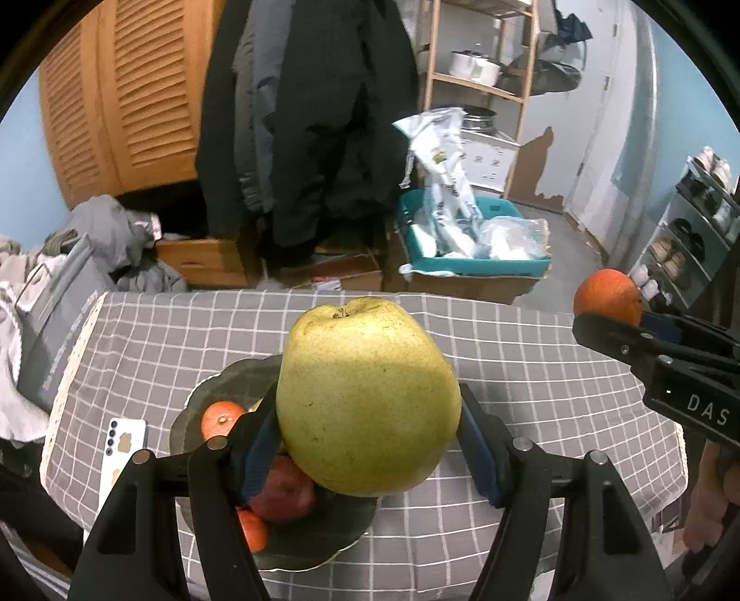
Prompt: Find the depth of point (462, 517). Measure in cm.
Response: 23.2 centimeters

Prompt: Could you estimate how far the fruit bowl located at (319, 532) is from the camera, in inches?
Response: 8.9 inches

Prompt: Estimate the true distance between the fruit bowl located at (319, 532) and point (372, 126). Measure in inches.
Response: 26.4 inches

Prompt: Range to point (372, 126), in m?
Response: 0.495 meters

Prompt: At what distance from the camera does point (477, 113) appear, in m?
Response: 0.690 meters

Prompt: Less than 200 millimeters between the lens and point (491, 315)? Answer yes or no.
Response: no

